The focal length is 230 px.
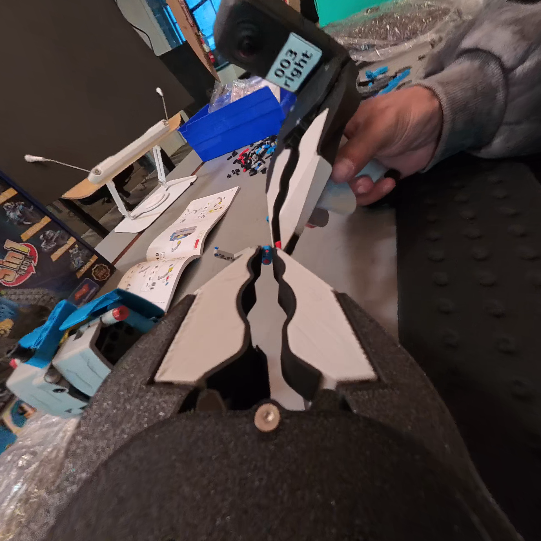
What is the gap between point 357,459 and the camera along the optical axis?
0.045 meters

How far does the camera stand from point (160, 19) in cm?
438.8

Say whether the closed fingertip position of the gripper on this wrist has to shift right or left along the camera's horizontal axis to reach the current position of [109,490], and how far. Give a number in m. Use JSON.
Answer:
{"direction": "left", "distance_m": 0.029}

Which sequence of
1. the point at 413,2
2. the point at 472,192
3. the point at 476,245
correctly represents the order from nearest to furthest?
the point at 476,245 → the point at 472,192 → the point at 413,2

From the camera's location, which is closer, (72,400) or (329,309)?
(329,309)

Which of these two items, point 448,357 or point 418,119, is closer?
point 448,357

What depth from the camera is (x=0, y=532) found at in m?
0.146

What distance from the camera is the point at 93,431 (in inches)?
2.07

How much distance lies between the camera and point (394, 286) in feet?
0.615

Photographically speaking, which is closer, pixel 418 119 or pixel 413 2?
pixel 418 119

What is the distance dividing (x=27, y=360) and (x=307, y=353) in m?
0.137

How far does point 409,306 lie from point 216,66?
6224mm

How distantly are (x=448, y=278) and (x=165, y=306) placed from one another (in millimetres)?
288

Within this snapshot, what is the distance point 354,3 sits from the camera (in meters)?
1.007

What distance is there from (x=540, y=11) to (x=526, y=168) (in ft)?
0.335

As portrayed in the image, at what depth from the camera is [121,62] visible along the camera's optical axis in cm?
47.8

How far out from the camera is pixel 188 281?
0.315 m

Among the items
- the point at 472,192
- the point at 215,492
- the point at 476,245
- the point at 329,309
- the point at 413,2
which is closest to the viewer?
the point at 215,492

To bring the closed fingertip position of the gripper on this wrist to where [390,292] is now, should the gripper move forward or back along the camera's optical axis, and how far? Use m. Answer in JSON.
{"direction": "forward", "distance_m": 0.033}

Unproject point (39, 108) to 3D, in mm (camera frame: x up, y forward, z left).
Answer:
(277, 389, 396)

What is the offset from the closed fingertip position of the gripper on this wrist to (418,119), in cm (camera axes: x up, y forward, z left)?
(10.2, 2.3, -11.5)

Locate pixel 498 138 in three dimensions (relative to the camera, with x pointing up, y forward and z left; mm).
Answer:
(114, 196, -197)

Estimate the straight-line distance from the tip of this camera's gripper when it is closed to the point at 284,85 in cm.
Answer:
15.8

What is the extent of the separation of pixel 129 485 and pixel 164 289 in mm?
284

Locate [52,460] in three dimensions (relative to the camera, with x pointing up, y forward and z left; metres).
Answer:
(-0.143, 0.171, 0.164)

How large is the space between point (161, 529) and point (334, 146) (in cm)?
17.7

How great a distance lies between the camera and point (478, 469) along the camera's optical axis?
98 mm
